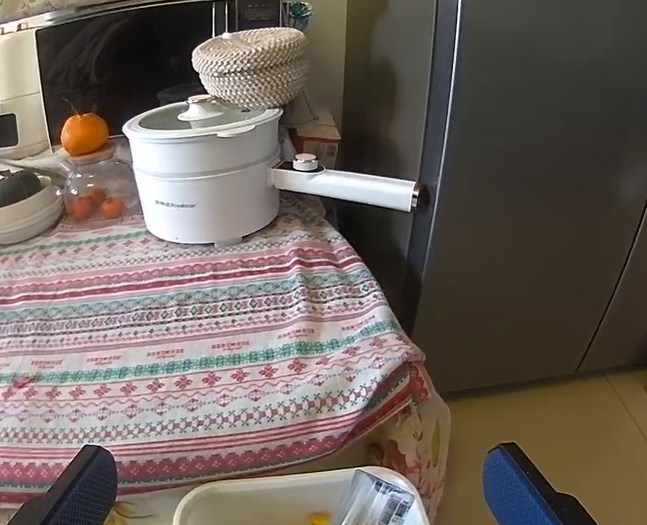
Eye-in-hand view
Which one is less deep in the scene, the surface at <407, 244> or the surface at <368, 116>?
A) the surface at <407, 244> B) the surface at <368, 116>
A

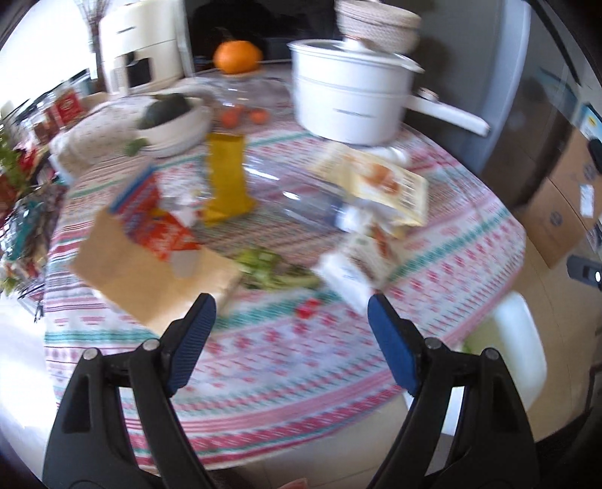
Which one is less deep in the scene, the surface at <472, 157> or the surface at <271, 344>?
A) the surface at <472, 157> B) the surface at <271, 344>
B

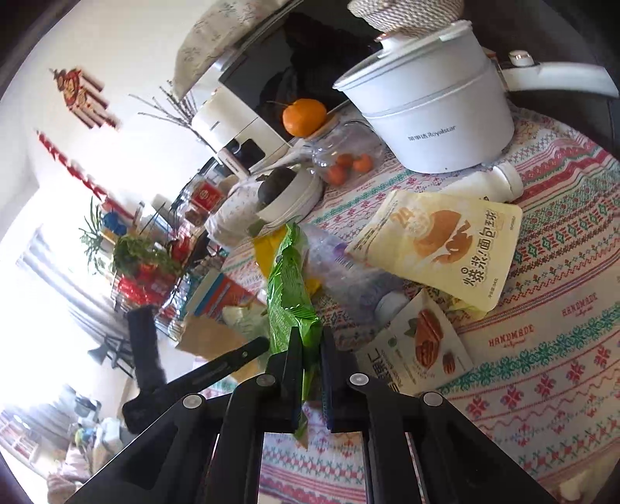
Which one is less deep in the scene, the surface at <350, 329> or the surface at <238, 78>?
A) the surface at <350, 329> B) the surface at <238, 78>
A

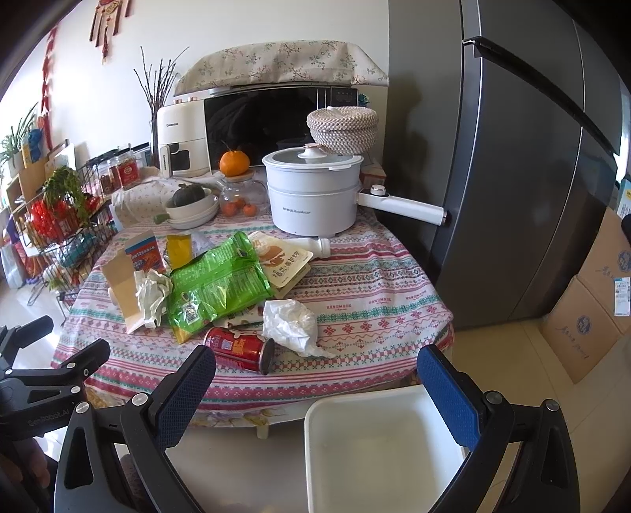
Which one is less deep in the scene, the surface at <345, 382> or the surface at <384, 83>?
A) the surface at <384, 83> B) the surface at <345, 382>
B

